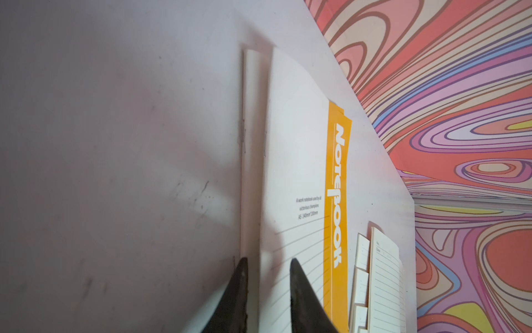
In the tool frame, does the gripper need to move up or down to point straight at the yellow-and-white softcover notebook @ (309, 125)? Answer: You'd move up.
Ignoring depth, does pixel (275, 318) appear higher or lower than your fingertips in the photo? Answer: In the photo, pixel (275, 318) appears lower than the fingertips.
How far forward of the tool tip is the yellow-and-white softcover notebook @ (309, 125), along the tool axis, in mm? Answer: Approximately 84 mm.
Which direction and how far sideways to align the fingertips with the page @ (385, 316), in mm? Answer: Estimate: 181 mm to the right.
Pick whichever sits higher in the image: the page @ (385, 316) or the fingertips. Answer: The fingertips are higher in the image.
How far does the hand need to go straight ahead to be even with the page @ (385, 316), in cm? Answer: Roughly 9.3 cm ahead of the tips.
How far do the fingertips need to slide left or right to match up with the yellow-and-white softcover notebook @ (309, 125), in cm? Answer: Approximately 3.4 cm to the right.
